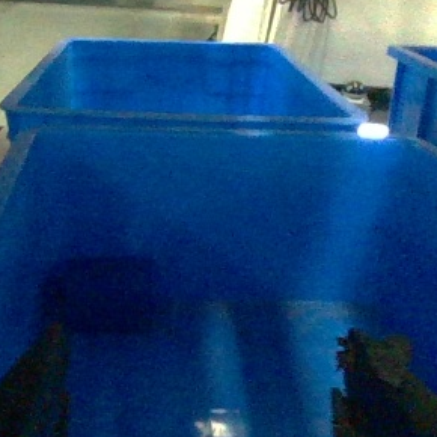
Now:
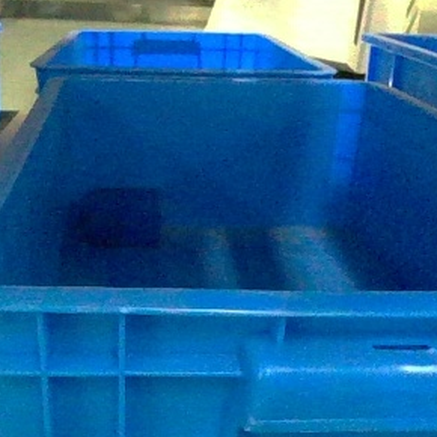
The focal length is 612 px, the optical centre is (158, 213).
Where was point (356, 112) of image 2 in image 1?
[385, 175]
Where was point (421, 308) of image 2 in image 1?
out of view
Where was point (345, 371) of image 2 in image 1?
out of view
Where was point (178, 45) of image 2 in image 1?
[180, 58]
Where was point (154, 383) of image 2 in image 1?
out of view
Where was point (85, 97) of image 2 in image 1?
[61, 152]
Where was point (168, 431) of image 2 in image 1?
out of view
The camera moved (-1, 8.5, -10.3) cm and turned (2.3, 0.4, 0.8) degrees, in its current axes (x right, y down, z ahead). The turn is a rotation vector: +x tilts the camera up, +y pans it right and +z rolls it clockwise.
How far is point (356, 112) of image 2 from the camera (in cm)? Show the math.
Match in image 1: (385, 175)
Lens distortion: small
Without the rotation = (385, 175) rotated by (-2.3, -0.4, -0.8) degrees = (379, 197)
Parallax in y = 197 - 112 = 85 px
Pixels from centre = 197 - 213 = -16 px
Depth = (focal length * move down - pixels from centre * move ahead) / parallax = (612 * 8.5 - (-16) * (-10.3)) / 85 = (5202 - 164.8) / 85 = 5037.2 / 85 = 59.3 cm
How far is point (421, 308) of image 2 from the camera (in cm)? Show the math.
Match in image 1: out of view, so can't triangulate
Depth by eye ~ 19.6 cm
